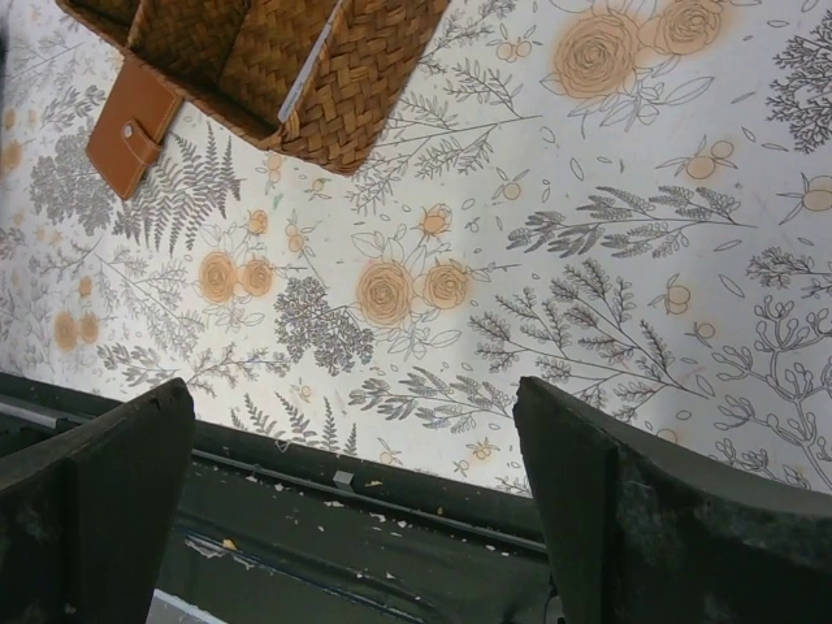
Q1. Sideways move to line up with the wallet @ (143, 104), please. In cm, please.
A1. Left: 17.0 cm.

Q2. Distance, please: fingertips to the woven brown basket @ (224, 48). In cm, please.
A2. 34.8 cm.

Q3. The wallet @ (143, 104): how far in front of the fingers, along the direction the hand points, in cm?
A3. 33.4 cm.

